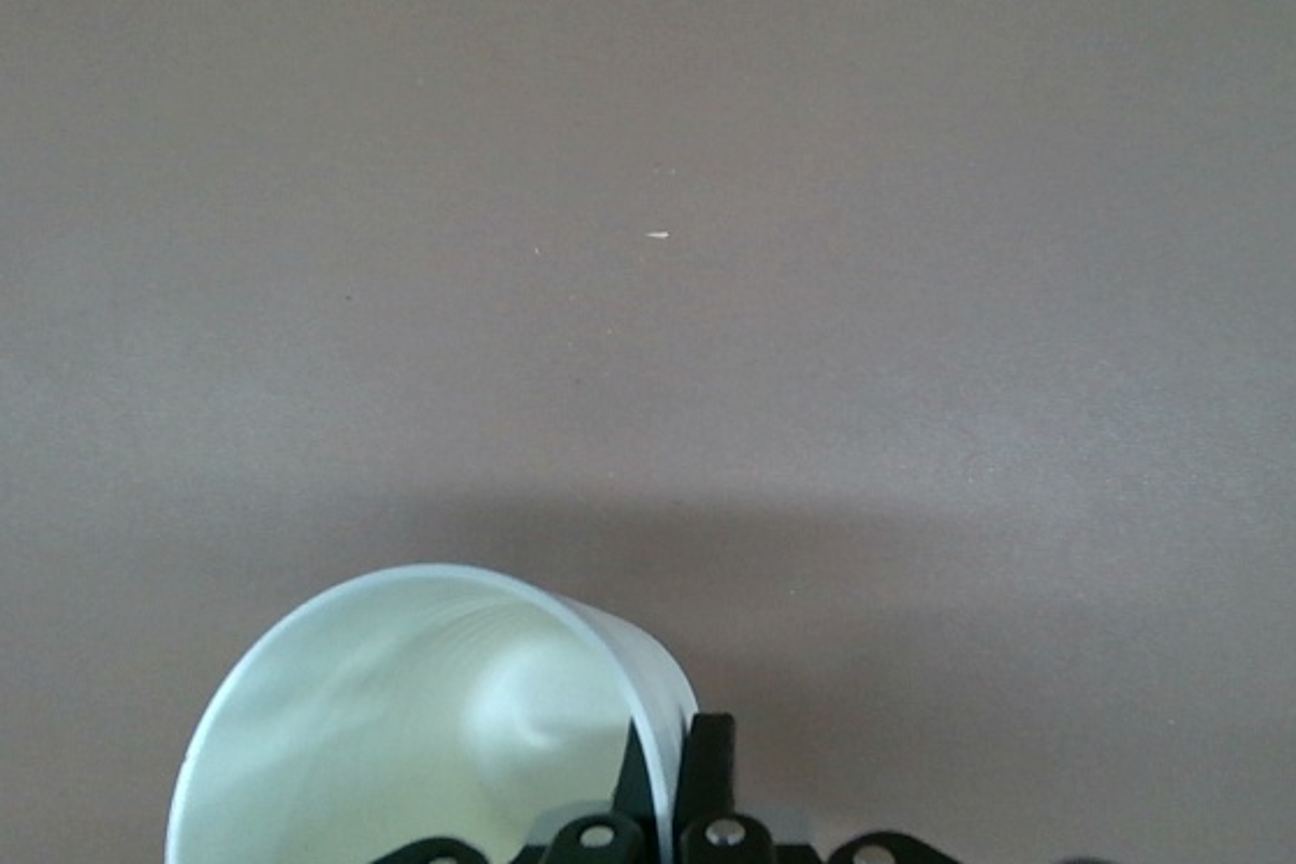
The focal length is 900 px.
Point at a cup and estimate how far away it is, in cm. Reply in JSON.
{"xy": [434, 700], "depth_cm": 18.4}
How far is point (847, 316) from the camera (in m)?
0.265
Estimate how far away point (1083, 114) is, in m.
0.260
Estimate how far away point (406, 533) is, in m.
0.280
